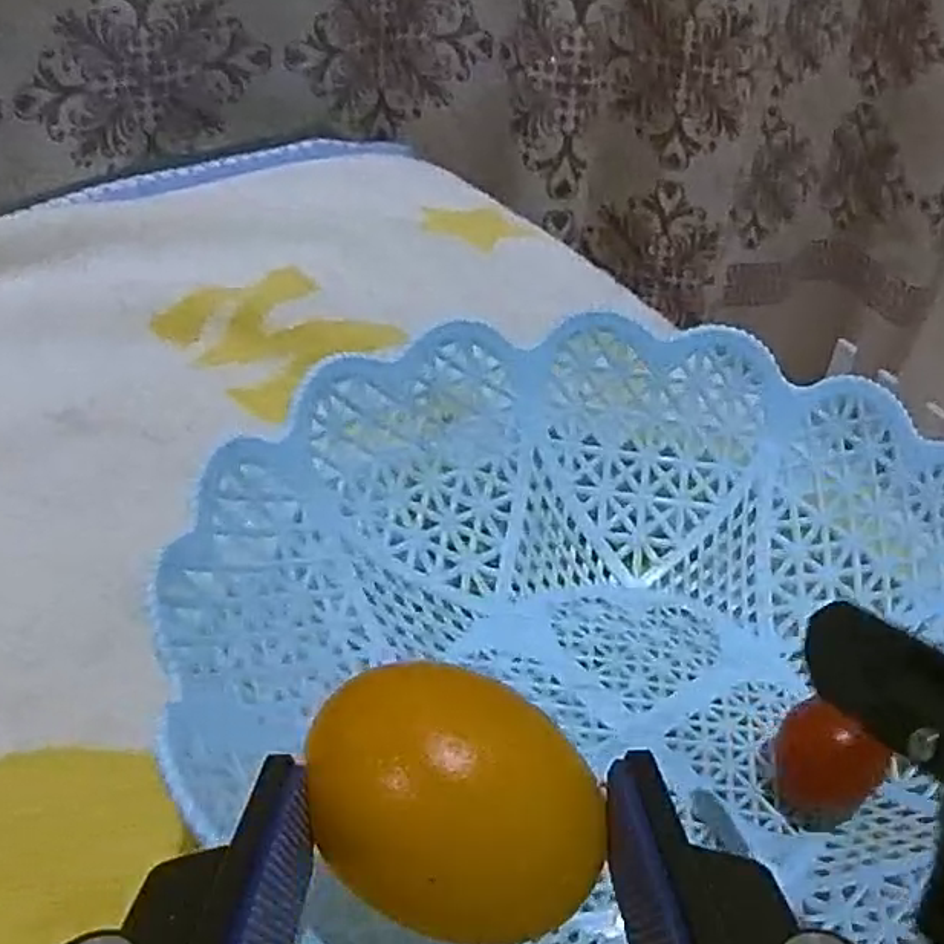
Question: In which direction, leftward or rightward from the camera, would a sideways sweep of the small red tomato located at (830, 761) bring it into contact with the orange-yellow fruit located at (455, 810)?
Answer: Leftward.

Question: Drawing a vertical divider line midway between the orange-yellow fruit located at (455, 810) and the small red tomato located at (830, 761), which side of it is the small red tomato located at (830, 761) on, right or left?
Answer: Right.

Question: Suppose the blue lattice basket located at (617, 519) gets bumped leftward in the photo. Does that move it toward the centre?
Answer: Yes.

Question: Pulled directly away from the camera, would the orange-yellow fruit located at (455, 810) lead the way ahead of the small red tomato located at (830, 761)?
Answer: No.

